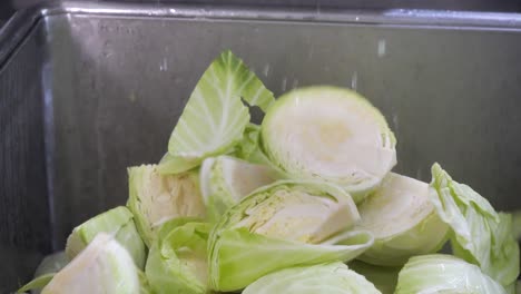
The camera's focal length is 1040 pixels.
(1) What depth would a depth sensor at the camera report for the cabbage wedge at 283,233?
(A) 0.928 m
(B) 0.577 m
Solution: (A) 0.928 m
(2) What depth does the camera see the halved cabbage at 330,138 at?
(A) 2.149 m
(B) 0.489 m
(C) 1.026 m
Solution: (C) 1.026 m
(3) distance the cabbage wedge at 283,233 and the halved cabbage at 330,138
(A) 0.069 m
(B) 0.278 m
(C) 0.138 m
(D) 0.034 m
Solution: (C) 0.138 m
